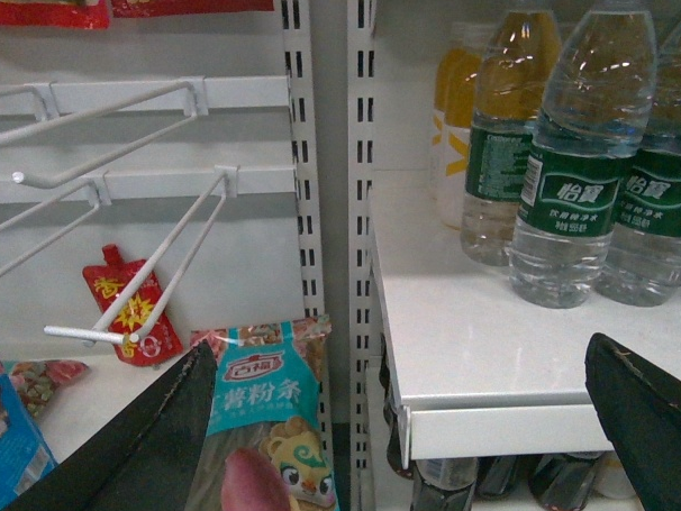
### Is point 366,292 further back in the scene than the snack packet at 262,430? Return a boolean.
true

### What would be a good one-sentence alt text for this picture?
White store shelves hold bottled drinks on the right and colourful packets beside empty wire hooks on the left, seen between two dark gripper fingers.

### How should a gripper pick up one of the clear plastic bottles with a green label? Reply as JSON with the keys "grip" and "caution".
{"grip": "close gently around the sides of the bottle and keep it upright while lifting", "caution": "avoid squeezing hard, since the thin plastic can dent, and avoid knocking the neighbouring bottles"}

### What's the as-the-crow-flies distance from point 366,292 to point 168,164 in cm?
30.8 cm

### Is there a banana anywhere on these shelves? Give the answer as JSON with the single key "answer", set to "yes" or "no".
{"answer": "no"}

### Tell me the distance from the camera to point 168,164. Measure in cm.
52.6 cm

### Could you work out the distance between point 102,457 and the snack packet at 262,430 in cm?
44.1 cm

